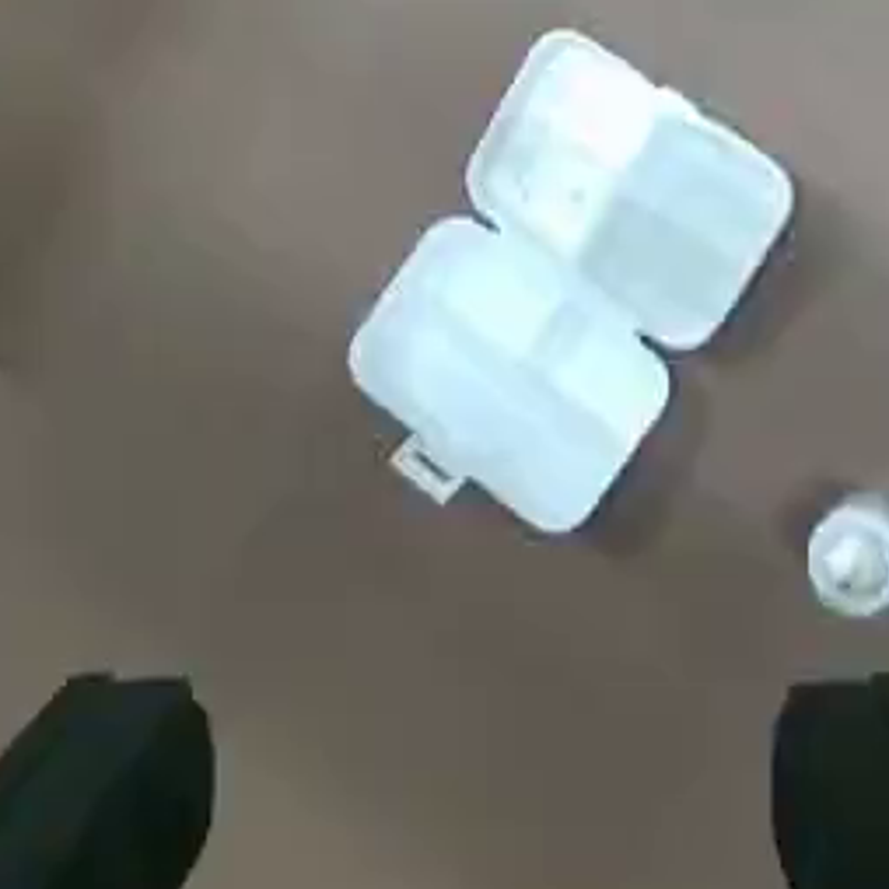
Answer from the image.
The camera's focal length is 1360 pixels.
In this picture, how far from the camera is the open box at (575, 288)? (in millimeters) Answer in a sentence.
The distance between the lens and the open box at (575, 288) is 485 mm.
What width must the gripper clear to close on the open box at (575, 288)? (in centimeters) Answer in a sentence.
The span of the open box at (575, 288) from edge to edge is 9.8 cm.
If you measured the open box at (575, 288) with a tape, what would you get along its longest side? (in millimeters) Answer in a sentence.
From one end to the other, the open box at (575, 288) is roughly 163 mm.
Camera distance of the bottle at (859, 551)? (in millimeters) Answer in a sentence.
The distance from the camera to the bottle at (859, 551) is 427 mm.
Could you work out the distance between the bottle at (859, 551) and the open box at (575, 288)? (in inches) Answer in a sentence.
Going straight from the bottle at (859, 551) to the open box at (575, 288) covers 5.3 in.
